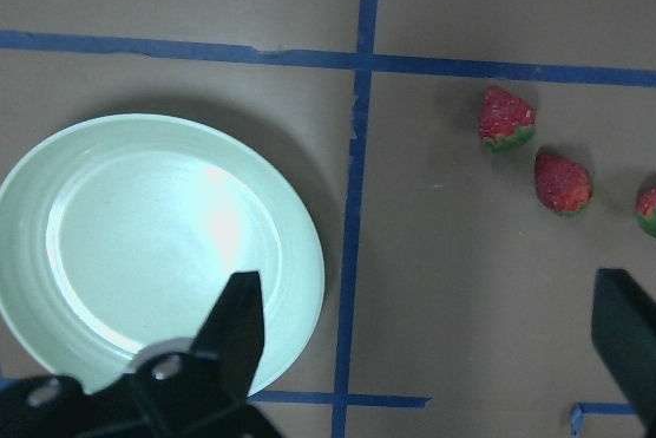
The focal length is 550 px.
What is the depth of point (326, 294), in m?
0.359
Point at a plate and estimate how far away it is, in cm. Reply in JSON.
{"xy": [132, 213], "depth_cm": 33.2}
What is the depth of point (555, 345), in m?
0.374
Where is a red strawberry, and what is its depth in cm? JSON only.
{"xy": [507, 118], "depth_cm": 29.8}
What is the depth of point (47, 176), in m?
0.314
